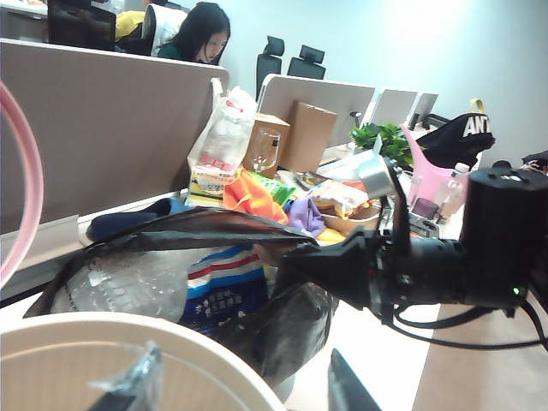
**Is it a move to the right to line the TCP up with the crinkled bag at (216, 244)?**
no

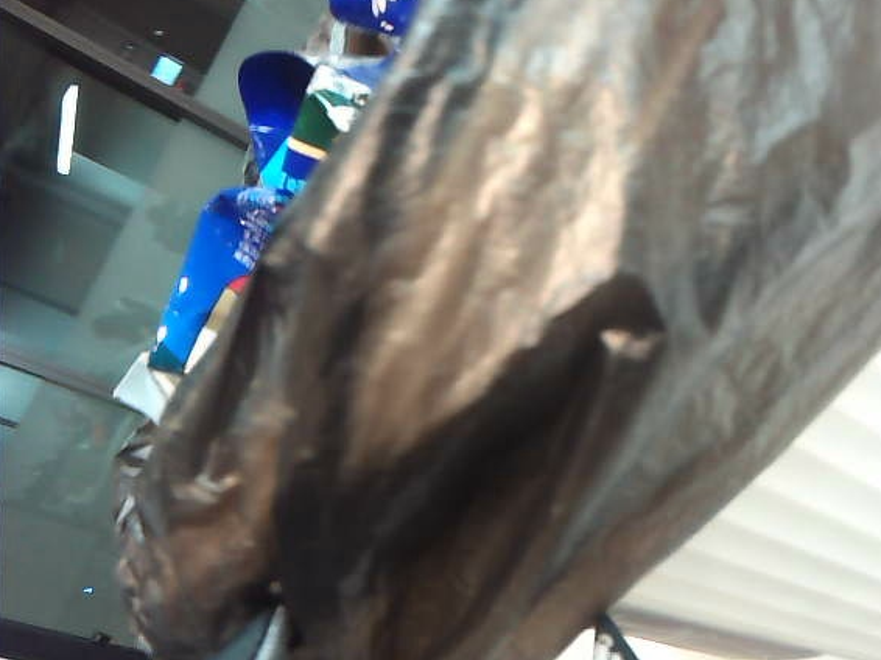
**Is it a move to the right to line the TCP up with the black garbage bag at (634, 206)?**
yes

